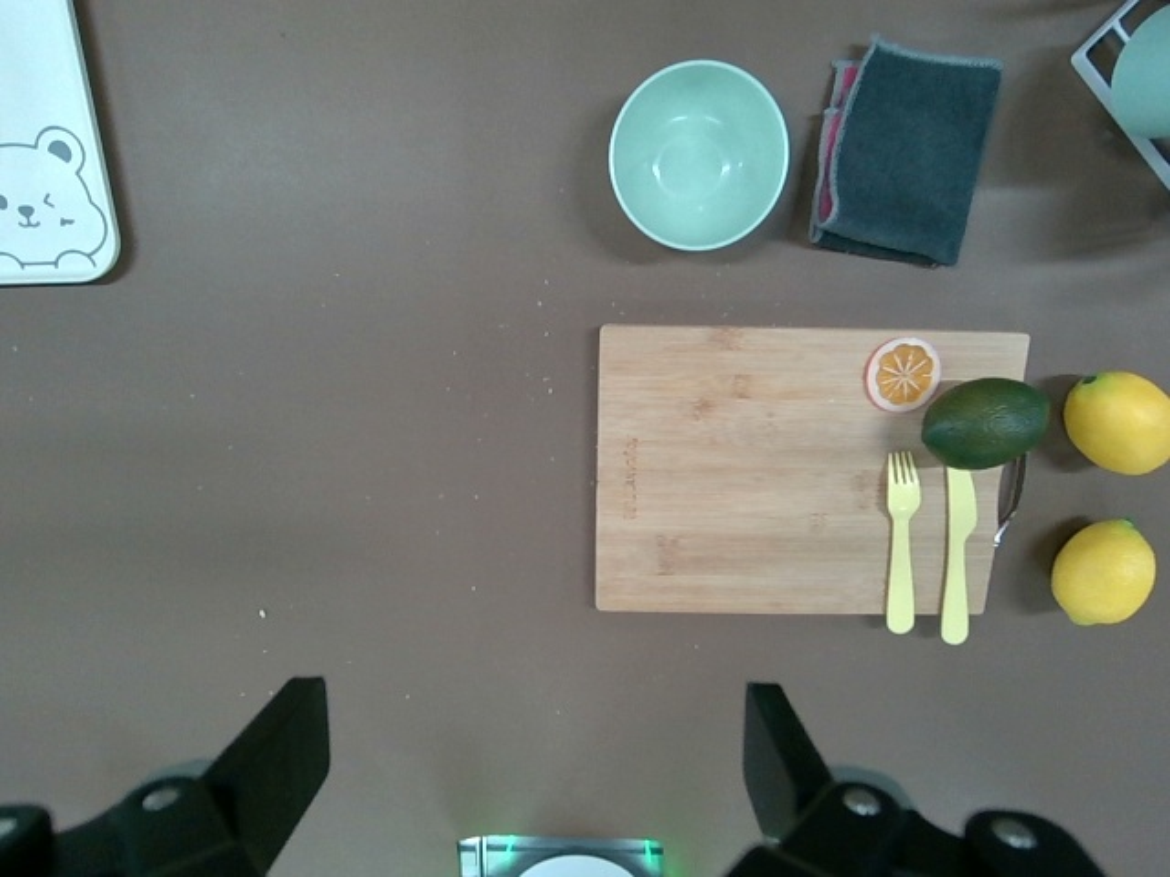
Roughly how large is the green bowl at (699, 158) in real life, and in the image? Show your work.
True size ≈ 12.1 cm
Opposite edges: (698, 61), (698, 251)
Apparent size = 251 − 61 = 190 px
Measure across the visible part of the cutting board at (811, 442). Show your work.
True size ≈ 23.5 cm
Opposite edges: (809, 613), (813, 330)
Apparent size = √((813 − 809)² + (613 − 330)²) = 283 px
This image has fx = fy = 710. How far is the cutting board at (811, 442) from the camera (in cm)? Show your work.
Depth = focal length × true size / apparent size = 710 × 23.5 / 283 = 59.0 cm
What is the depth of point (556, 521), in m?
0.590
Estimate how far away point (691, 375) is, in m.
0.544
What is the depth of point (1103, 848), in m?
0.662
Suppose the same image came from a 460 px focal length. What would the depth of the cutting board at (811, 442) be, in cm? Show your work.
Depth = focal length × true size / apparent size = 460 × 23.5 / 283 = 38.2 cm
